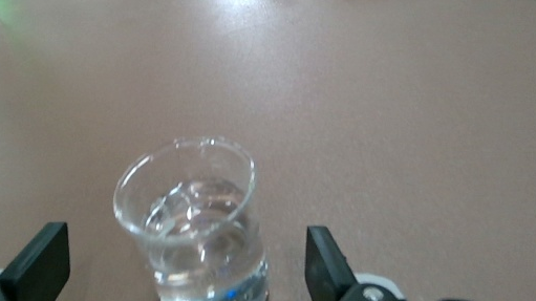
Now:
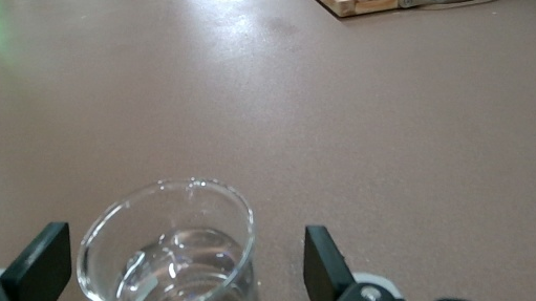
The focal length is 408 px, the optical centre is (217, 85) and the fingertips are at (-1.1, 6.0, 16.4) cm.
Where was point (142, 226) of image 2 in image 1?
[163, 176]
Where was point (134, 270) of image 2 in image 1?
[157, 212]
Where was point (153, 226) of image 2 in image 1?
[172, 176]
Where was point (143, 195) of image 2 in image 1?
[162, 152]
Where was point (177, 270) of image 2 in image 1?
[192, 214]
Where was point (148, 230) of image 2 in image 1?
[168, 180]
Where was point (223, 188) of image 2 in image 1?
[230, 145]
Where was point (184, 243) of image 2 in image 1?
[198, 192]
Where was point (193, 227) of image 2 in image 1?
[206, 178]
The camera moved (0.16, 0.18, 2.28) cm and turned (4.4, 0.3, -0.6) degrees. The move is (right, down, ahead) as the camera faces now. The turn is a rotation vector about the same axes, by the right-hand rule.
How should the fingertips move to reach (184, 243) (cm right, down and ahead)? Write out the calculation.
Match in image 1: (198, 192)
Lens distortion: small, but there's too little parallax to triangulate reliably
Depth by eye ≈ 16.5 cm
Right of the camera = (x - centre x) * depth / focal length = (184 - 217) * 16.5 / 408 = -1.3 cm
Down from the camera = (y - centre y) * depth / focal length = (243 - 85) * 16.5 / 408 = 6.4 cm
From the fingertips = (right, down, depth) - fingertips = (-1.3, 6.4, 16.5) - (-1.1, 6.0, 16.4) = (-0.2, 0.4, 0.1) cm
Between the fingers? yes
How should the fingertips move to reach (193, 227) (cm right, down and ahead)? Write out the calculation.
Match in image 1: (206, 178)
Lens distortion: small, but there's too little parallax to triangulate reliably
Depth by eye ≈ 16.8 cm
Right of the camera = (x - centre x) * depth / focal length = (193 - 217) * 16.8 / 408 = -1.0 cm
Down from the camera = (y - centre y) * depth / focal length = (227 - 85) * 16.8 / 408 = 5.8 cm
From the fingertips = (right, down, depth) - fingertips = (-1.0, 5.8, 16.8) - (-1.1, 6.0, 16.4) = (0.1, -0.2, 0.4) cm
Between the fingers? yes
